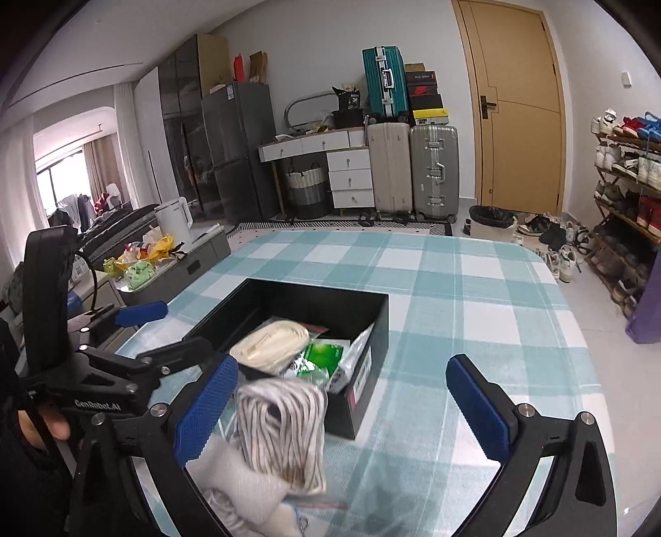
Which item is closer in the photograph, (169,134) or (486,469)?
(486,469)

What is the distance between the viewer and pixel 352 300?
0.827ft

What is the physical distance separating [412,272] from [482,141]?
2089 millimetres

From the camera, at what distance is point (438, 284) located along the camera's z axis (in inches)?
14.48

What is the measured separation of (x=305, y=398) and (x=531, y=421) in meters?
0.118

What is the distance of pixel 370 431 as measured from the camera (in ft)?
0.636

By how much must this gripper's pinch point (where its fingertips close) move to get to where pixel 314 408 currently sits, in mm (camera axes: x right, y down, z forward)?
(-17, 35, 7)

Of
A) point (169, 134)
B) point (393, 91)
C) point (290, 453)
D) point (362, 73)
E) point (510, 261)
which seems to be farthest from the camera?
point (169, 134)

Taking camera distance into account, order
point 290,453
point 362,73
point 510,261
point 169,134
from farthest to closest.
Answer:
point 169,134
point 362,73
point 510,261
point 290,453

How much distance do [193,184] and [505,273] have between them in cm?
308.4

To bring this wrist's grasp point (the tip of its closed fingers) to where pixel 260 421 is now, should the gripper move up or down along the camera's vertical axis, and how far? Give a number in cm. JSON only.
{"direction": "down", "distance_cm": 4.8}

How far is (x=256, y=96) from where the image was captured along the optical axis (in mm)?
1807

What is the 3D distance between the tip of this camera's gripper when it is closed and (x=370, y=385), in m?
0.101

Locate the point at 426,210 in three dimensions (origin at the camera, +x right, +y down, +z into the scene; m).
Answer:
(0.633, -0.563, 1.771)

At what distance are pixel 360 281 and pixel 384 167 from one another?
1594mm

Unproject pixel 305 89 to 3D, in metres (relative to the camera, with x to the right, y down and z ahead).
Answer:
(-0.352, -1.849, 1.837)

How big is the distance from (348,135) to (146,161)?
2.776 meters

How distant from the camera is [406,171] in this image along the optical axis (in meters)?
1.673

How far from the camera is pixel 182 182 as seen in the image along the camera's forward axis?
2.393 meters

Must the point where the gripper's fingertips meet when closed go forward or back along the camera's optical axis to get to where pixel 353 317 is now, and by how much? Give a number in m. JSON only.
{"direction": "forward", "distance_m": 0.132}

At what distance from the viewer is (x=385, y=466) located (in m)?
0.163

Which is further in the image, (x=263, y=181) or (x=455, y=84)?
(x=263, y=181)

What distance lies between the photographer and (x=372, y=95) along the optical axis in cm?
145.4

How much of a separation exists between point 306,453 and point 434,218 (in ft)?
6.197

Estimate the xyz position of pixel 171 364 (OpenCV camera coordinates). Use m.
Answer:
(-0.103, 0.047, 0.122)

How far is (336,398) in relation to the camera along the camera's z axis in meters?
0.153

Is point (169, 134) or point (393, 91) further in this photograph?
point (169, 134)
